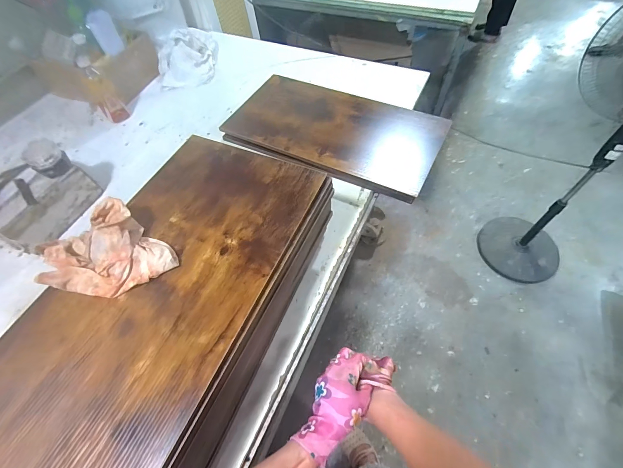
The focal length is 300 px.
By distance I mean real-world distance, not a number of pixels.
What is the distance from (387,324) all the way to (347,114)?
99.0 cm

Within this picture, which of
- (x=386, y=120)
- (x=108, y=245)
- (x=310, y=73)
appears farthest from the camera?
(x=310, y=73)

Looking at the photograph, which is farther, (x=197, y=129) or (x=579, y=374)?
(x=579, y=374)

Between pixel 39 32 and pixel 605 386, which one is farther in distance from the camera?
pixel 605 386

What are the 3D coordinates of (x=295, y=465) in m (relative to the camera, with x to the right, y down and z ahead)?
(-0.020, 0.284, 0.372)

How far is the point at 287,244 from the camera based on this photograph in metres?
0.436

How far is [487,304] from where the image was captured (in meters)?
1.428

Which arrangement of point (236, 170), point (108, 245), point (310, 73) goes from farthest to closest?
point (310, 73), point (236, 170), point (108, 245)

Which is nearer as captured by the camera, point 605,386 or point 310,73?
point 310,73

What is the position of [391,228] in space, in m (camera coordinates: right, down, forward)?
(0.428, -0.028, 1.631)

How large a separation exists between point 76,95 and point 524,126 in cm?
237.1

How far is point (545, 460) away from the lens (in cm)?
114.0

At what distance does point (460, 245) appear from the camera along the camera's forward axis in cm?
160.6

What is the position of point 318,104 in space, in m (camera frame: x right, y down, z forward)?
(0.019, -0.361, 0.844)

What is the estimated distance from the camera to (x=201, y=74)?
3.330ft

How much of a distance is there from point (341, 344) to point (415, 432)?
1.040m

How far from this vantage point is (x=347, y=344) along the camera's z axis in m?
1.387

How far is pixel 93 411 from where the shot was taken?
333mm

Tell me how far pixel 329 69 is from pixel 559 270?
1478 mm

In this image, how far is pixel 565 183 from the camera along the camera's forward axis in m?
1.586

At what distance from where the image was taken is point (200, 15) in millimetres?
1164

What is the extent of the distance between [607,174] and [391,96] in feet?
5.907

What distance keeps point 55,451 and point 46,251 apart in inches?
9.37
